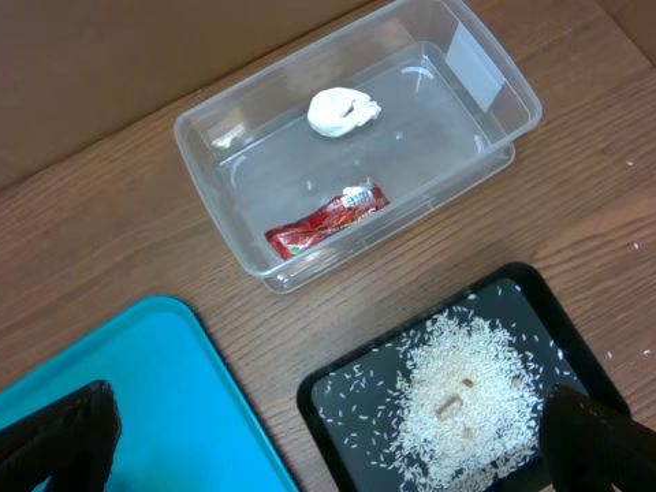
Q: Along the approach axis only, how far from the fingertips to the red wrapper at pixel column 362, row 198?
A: About 0.396 meters along the axis.
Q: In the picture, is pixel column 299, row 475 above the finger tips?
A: No.
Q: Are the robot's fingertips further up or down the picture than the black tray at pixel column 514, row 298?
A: In the picture, the robot's fingertips appear further down.
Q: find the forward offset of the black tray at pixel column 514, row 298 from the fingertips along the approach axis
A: Around 0.333 meters to go.
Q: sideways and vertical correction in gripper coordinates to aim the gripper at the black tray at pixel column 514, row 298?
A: Aligning the claw with the black tray at pixel column 514, row 298 in gripper coordinates takes 0.197 meters to the right and 0.177 meters down.
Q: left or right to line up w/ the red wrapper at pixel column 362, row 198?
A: For the red wrapper at pixel column 362, row 198, it's right.
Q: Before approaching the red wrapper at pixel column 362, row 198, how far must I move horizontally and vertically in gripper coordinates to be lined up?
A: Move 0.037 meters to the right and 0.087 meters down.
